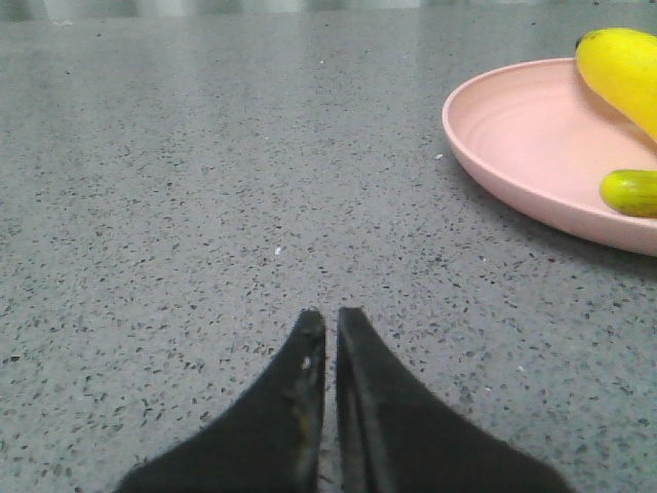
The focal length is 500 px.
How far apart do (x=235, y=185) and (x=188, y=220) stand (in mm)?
37

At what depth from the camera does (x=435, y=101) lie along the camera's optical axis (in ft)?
1.181

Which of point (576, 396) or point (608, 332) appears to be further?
point (608, 332)

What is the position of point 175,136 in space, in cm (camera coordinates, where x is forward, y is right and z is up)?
(32.6, -9.9, 5.8)

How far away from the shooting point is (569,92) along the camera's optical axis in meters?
0.323

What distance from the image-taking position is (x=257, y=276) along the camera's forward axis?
207 millimetres

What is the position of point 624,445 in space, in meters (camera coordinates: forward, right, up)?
(0.142, 0.082, -0.061)

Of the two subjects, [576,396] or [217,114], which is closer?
[576,396]

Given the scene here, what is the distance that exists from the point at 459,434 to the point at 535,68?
30.8 centimetres

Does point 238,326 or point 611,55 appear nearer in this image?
point 238,326

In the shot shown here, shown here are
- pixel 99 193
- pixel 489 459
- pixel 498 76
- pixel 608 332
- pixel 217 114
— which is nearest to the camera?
pixel 489 459

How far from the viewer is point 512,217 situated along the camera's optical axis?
23.5cm

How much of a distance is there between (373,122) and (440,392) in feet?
0.692

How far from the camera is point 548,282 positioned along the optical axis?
0.649 feet

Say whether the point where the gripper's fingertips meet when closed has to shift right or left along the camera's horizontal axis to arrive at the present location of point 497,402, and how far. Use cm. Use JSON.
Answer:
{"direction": "right", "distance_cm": 5.1}

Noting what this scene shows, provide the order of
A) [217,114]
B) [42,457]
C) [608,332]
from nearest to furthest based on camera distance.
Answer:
[42,457]
[608,332]
[217,114]

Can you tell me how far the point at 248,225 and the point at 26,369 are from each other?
0.341 feet

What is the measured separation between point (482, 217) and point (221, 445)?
197mm

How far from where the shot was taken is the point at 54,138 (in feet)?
1.074

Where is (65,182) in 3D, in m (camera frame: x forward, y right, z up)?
(0.278, -0.144, 0.024)

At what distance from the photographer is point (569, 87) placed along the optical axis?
323mm

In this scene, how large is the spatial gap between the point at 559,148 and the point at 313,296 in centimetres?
17.3

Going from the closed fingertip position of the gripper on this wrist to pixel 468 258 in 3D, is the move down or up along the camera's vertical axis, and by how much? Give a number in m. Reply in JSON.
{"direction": "up", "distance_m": 0.020}

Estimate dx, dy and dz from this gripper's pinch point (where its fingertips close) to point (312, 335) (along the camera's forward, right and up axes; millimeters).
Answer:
(-19, -3, 12)

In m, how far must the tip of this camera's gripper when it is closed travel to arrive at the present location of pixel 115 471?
0.072

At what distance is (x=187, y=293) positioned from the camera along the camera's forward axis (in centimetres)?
20.0

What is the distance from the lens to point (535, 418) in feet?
0.492
